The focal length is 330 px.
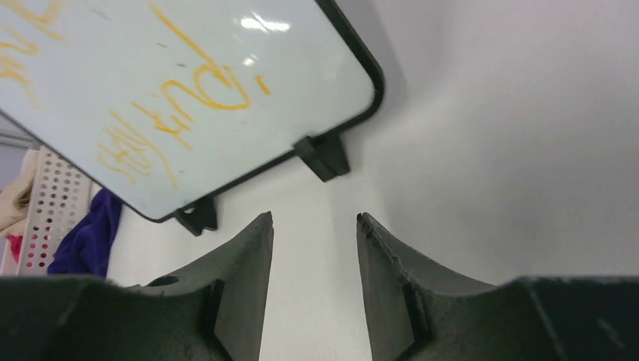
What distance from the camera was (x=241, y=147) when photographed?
0.686 feet

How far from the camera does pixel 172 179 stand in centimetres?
26.5

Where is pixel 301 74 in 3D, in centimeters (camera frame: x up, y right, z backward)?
(5.2, -0.8, -15.7)

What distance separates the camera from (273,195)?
0.250 m

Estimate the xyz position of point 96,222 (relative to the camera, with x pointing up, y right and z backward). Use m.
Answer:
(-0.060, -0.330, -0.480)

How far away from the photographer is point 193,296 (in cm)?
5.4

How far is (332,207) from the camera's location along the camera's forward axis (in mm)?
209

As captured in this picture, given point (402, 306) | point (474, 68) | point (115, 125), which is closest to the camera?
point (402, 306)

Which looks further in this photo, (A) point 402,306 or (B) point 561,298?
(A) point 402,306

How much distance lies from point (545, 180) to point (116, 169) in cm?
31.1

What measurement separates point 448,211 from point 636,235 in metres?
0.066

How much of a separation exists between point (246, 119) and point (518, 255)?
15.3cm

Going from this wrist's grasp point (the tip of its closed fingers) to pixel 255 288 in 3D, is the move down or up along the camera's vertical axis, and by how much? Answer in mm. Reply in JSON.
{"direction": "down", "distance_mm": 18}

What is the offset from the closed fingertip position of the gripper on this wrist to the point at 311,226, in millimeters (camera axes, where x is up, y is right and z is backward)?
(-13, -3, -69)

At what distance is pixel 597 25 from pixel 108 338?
18.6 centimetres

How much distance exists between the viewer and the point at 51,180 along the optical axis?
0.566m

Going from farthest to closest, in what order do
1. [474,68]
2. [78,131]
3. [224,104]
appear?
1. [78,131]
2. [224,104]
3. [474,68]

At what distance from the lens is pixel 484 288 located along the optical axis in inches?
2.56

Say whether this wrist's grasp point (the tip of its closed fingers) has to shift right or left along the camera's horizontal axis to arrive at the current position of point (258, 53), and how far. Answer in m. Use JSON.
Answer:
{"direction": "left", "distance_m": 0.027}

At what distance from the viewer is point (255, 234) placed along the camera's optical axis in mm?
111

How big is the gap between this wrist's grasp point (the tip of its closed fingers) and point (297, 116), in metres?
0.059

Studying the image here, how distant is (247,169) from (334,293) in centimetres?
10.0

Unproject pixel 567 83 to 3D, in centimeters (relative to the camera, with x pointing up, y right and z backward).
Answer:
(4.1, 10.4, -13.5)

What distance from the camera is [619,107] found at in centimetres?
12.2

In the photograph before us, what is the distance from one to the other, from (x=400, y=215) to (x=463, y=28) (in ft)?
0.342

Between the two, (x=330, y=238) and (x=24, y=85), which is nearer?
(x=330, y=238)

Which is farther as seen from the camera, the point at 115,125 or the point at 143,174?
the point at 143,174
